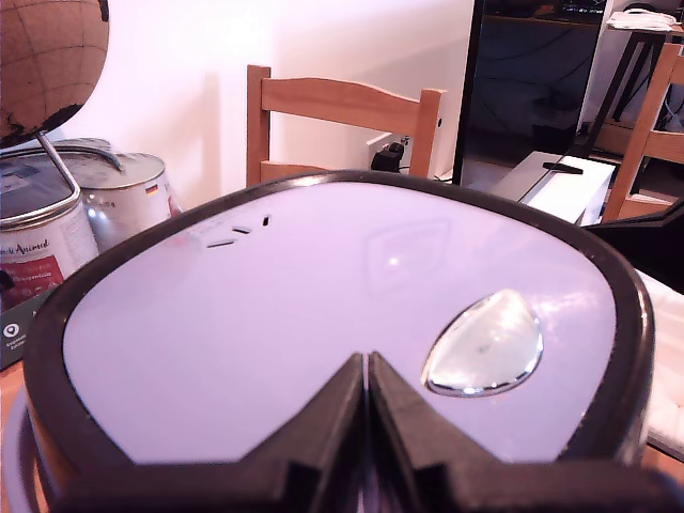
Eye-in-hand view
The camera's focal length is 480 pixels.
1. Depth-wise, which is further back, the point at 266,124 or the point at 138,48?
That's the point at 266,124.
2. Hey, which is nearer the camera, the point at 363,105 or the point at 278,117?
The point at 363,105 is closer.
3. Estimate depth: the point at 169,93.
Somewhere near 72.7 cm.
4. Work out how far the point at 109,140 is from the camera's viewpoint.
The point at 109,140 sits about 67.4 cm away.
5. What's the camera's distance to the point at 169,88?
Looks like 72.5 cm.
